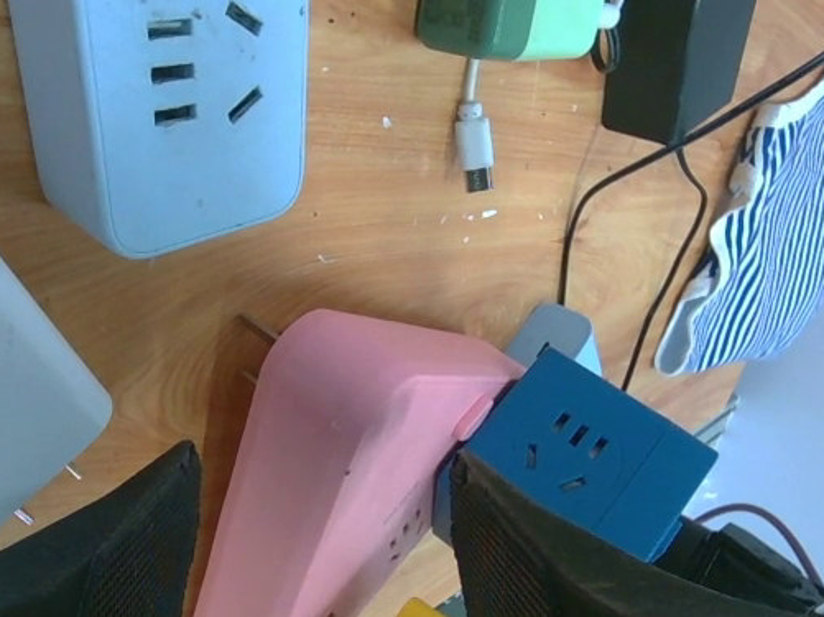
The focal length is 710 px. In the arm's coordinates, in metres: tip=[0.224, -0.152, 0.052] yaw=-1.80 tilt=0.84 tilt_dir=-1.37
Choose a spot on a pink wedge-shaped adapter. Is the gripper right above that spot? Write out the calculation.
Pink wedge-shaped adapter: at (377, 389)
Going straight down, the gripper lands at: (290, 430)
Offset right in the image: about 0.014 m
Offset up in the image: about 0.009 m
Image right, in the arm's axes = (cos(yaw), sin(yaw)) = (cos(-1.80), sin(-1.80)) = (-0.227, -0.974)
Image up, in the arm's axes = (-sin(yaw), cos(yaw)) = (0.974, -0.227)
Move = offset right * image right + offset up * image up = 0.014 * (-0.227, -0.974) + 0.009 * (0.974, -0.227) = (0.006, -0.016) m
New position = tip + move = (0.224, -0.152) + (0.006, -0.016) = (0.230, -0.168) m
Length of the move = sqrt(0.006^2 + (-0.016)^2) = 0.017 m
Lined up (within 0.02 m)? 0.017 < 0.02, so yes
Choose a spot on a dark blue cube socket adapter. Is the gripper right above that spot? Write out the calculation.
Dark blue cube socket adapter: at (591, 453)
Going straight down, the gripper lands at: (290, 430)
Offset right in the image: about 0.087 m
Offset up in the image: about -0.036 m
Image right, in the arm's axes = (cos(yaw), sin(yaw)) = (cos(-1.80), sin(-1.80)) = (-0.227, -0.974)
Image up, in the arm's axes = (-sin(yaw), cos(yaw)) = (0.974, -0.227)
Move = offset right * image right + offset up * image up = 0.087 * (-0.227, -0.974) + (-0.036) * (0.974, -0.227) = (-0.055, -0.077) m
New position = tip + move = (0.224, -0.152) + (-0.055, -0.077) = (0.169, -0.229) m
Length of the move = sqrt((-0.055)^2 + (-0.077)^2) = 0.095 m
Lined up (within 0.02 m)? 0.095 >= 0.02, so no
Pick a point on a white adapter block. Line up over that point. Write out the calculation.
White adapter block: at (160, 41)
Going straight down, the gripper lands at: (290, 430)
Offset right in the image: about -0.019 m
Offset up in the image: about 0.079 m
Image right, in the arm's axes = (cos(yaw), sin(yaw)) = (cos(-1.80), sin(-1.80)) = (-0.227, -0.974)
Image up, in the arm's axes = (-sin(yaw), cos(yaw)) = (0.974, -0.227)
Move = offset right * image right + offset up * image up = -0.019 * (-0.227, -0.974) + 0.079 * (0.974, -0.227) = (0.081, 0.001) m
New position = tip + move = (0.224, -0.152) + (0.081, 0.001) = (0.305, -0.151) m
Length of the move = sqrt(0.081^2 + 0.001^2) = 0.081 m
Already lined up (within 0.02 m)? 0.081 >= 0.02, so no
